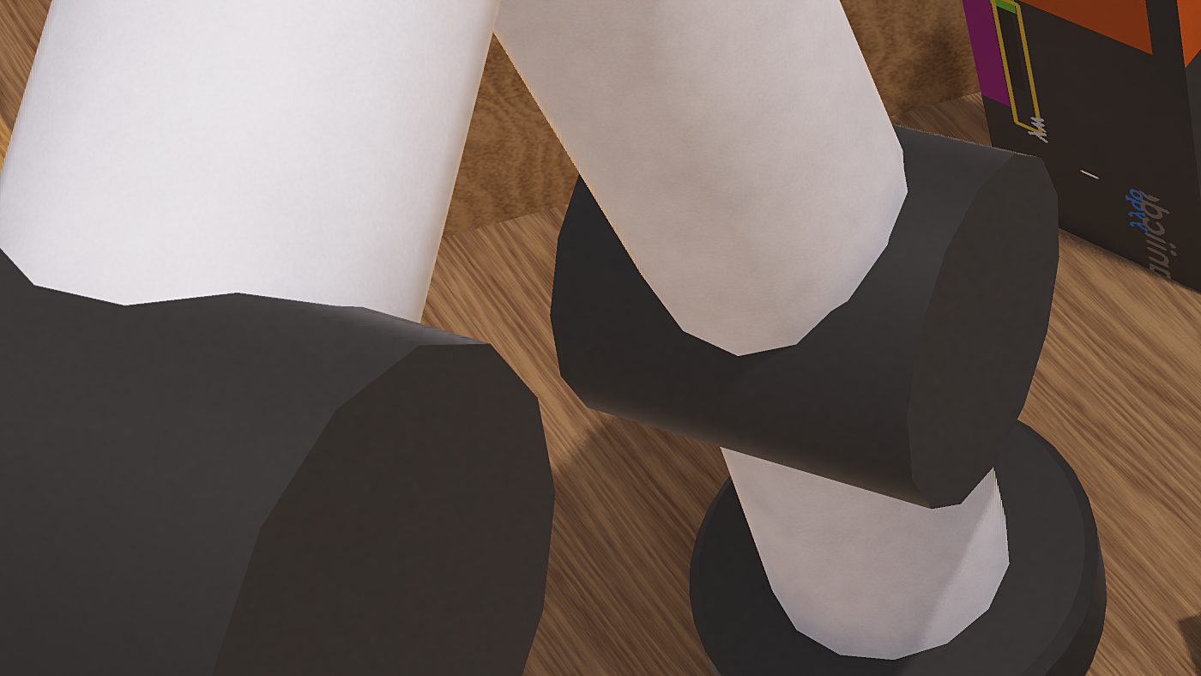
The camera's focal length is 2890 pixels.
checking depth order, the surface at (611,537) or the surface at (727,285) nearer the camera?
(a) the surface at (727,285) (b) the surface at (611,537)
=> a
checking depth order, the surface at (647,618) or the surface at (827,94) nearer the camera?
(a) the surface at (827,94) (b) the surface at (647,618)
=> a
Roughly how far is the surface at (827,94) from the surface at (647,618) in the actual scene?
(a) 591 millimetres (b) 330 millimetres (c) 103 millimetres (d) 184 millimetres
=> b
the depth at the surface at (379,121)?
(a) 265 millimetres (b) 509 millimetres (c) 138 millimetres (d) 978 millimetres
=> b
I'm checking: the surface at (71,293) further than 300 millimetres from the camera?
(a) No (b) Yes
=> b
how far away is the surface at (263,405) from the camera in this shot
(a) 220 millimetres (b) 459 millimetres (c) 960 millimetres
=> b
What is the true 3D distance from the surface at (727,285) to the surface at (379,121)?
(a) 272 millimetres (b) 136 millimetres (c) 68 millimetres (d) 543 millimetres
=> a
